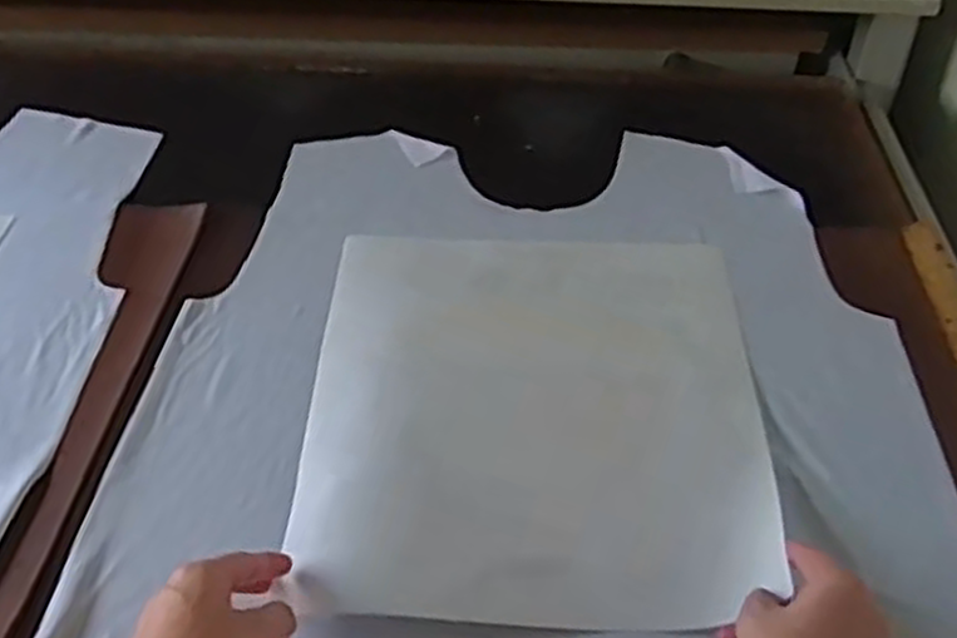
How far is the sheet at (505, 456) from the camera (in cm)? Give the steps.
Edge pixels: (283, 539), (786, 539)
Real size ≈ 35.5 cm
Size in the image = 786 - 283 = 503 px
Focal length ≈ 950 px
Depth = focal length · real size / size in the image = 950 · 35.5 / 503 = 67.0 cm
